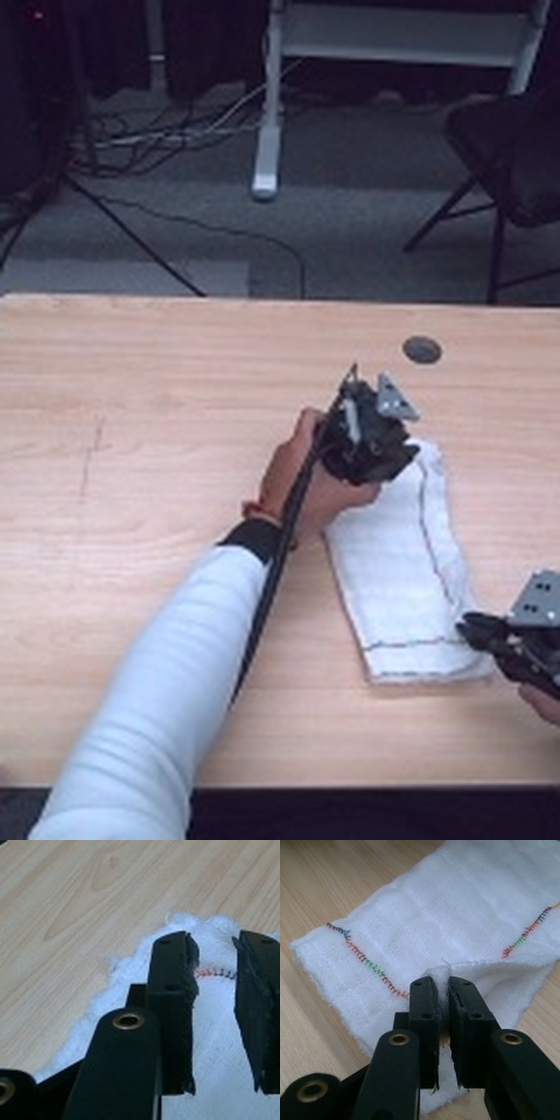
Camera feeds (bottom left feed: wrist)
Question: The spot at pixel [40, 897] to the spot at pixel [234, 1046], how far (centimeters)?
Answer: 13.5 centimeters

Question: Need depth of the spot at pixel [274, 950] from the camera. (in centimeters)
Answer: 9.0 centimeters

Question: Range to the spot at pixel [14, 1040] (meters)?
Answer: 0.173 meters

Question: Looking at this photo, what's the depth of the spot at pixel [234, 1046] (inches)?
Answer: 6.1 inches

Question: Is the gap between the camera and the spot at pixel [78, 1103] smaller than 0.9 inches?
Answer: Nope

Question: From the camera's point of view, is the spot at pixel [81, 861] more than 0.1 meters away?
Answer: Yep

